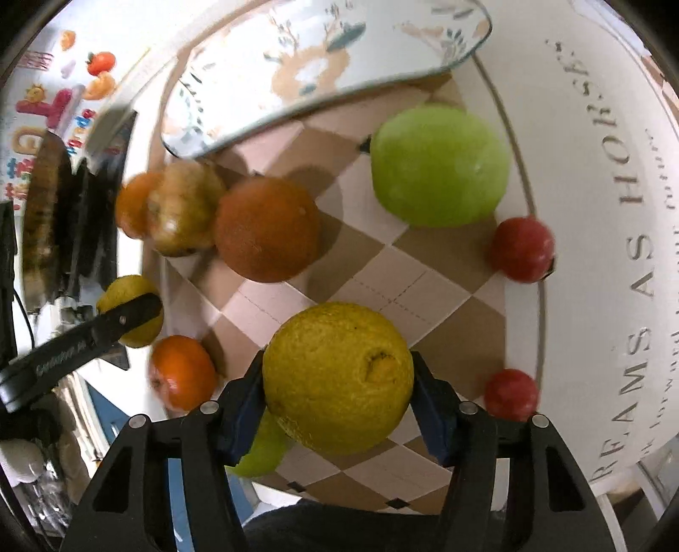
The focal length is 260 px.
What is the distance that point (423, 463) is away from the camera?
135mm

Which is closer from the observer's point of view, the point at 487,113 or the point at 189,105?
the point at 487,113

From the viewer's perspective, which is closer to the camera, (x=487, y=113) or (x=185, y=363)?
(x=487, y=113)

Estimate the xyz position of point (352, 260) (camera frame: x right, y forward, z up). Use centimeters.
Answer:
(0.8, 14.5, 1.5)

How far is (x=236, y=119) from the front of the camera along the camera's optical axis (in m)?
0.161

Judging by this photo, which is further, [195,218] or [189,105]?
[189,105]

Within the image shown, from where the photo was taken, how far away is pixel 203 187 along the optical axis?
136 millimetres

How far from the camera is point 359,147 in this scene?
138mm

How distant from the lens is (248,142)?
0.167 meters

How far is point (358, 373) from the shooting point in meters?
0.078

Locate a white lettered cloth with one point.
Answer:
(615, 255)

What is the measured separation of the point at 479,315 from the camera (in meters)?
0.122

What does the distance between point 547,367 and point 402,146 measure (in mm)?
136

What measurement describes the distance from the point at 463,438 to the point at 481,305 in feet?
0.255

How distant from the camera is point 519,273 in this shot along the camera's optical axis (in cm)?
9.5

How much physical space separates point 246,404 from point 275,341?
0.027 meters

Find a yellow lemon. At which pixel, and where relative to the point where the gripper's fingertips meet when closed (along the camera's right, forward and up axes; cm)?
(338,378), offset (-0.1, -5.1, 0.9)

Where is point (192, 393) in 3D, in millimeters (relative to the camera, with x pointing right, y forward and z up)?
(-105, 158, -76)

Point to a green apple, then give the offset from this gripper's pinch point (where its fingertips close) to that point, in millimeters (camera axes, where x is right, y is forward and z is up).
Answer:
[439,166], offset (34, -50, 79)

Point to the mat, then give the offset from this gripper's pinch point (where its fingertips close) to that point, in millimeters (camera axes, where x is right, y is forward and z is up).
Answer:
(408, 276), offset (36, 5, 43)

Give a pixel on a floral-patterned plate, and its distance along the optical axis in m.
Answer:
(323, 68), 0.134 m

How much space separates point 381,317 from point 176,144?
0.213 m
